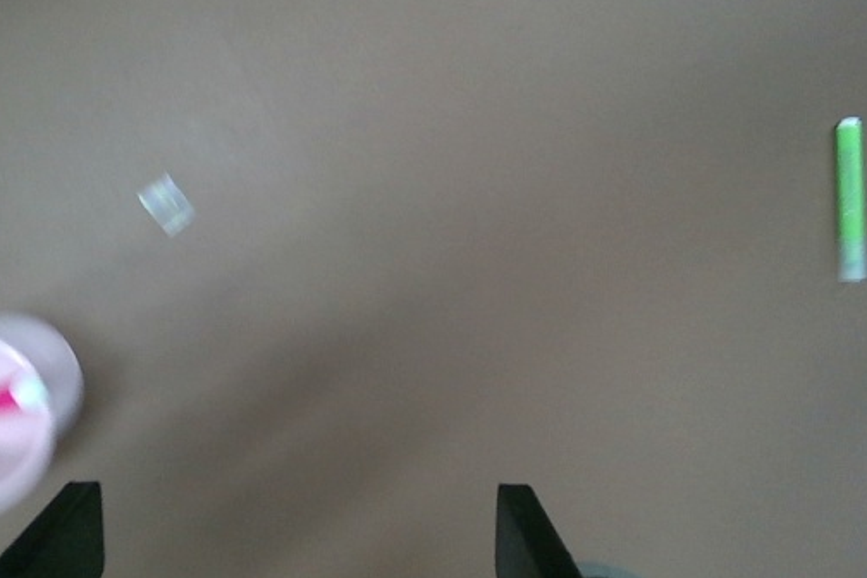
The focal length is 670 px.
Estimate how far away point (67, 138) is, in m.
0.402
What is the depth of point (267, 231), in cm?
42.9
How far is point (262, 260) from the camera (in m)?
0.429
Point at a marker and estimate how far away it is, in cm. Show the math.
Position in the image: (848, 131)
Edge pixels: (847, 117), (854, 281)
Apparent size = sqrt((854 - 847)^2 + (281 - 117)^2) = 164 px
Real size: about 13.0 cm
Distance from the camera = focal length * real size / apparent size = 670 * 13.0 / 164 = 53.1 cm
